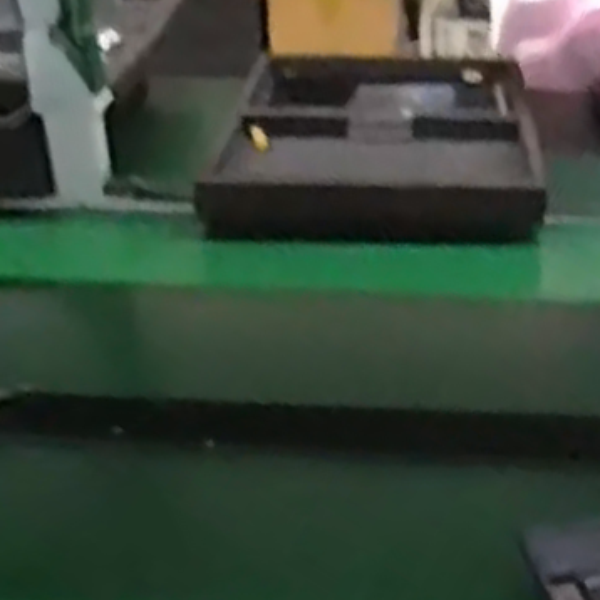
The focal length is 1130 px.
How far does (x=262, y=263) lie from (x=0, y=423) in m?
0.291

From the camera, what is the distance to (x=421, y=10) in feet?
9.373

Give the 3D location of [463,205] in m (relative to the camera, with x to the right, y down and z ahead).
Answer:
(0.137, -0.078, 0.949)

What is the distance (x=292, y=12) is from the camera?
9.260ft

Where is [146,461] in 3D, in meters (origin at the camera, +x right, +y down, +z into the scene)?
(-0.097, 0.104, 0.727)

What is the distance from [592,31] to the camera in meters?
1.059

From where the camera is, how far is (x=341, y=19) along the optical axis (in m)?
2.847

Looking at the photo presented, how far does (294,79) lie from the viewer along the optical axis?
51.43 inches

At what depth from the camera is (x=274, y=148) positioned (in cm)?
113.4

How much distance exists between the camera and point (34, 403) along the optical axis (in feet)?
2.464

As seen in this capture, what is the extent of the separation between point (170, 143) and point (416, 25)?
1.594 metres

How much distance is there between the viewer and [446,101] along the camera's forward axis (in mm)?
1159

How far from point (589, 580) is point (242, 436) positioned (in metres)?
0.256

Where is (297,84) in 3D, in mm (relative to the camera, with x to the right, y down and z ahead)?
(-1, -240, 1308)

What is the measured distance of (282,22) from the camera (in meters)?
2.825

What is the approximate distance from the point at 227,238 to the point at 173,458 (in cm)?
29.0
